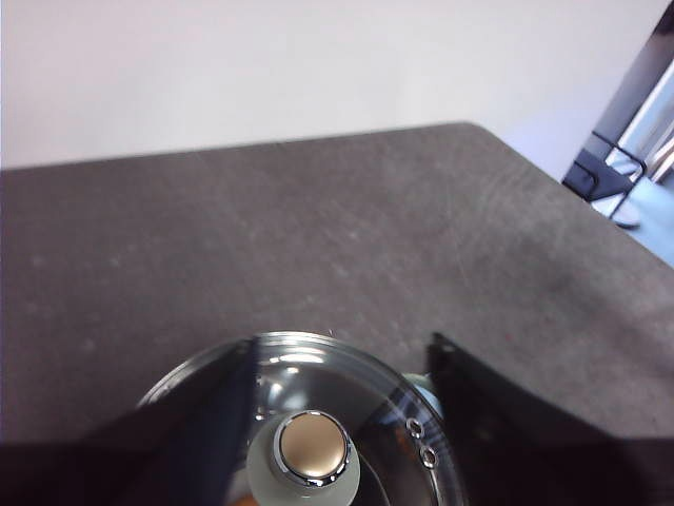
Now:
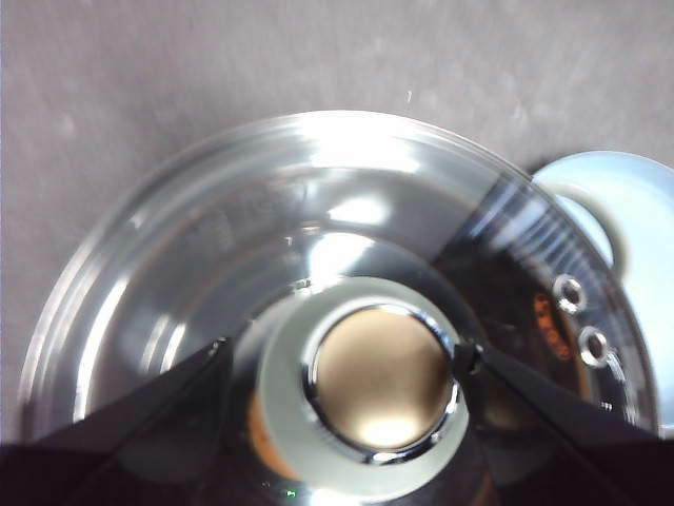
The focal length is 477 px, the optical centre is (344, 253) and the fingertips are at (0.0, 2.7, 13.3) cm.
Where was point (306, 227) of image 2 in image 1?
[268, 410]
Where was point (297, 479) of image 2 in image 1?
out of view
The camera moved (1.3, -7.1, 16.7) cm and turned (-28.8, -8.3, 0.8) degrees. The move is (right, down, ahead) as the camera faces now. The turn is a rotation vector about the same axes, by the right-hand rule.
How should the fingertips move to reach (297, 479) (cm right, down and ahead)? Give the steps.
Match in image 1: out of view, so can't triangulate
Depth ≈ 15.5 cm
Right of the camera = (x - centre x) * depth / focal length = (297 - 344) * 15.5 / 477 = -1.5 cm
Down from the camera = (y - centre y) * depth / focal length = (479 - 253) * 15.5 / 477 = 7.3 cm
From the fingertips = (right, down, depth) - fingertips = (-1.5, 7.3, 15.5) - (0.0, 2.7, 13.3) = (-1.5, 4.6, 2.2) cm
Between the fingers? no
